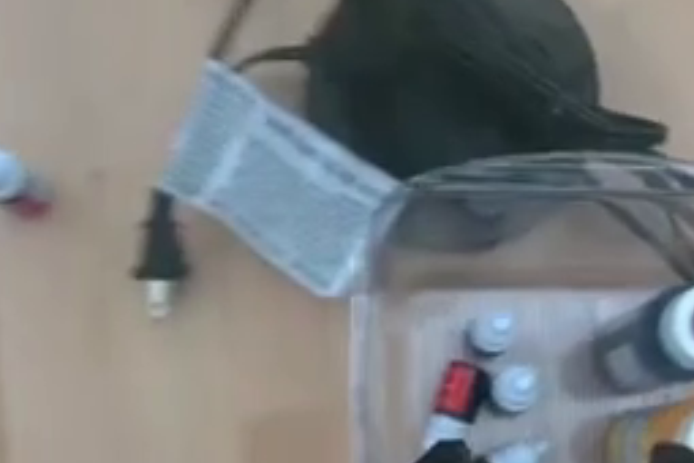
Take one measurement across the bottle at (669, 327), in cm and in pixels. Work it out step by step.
True size ≈ 3.4 cm
Edge pixels: (661, 293), (684, 383)
Apparent size = √((684 - 661)² + (383 - 293)²) = 93 px
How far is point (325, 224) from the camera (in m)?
0.356
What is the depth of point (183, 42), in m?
0.393
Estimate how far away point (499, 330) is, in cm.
35.0
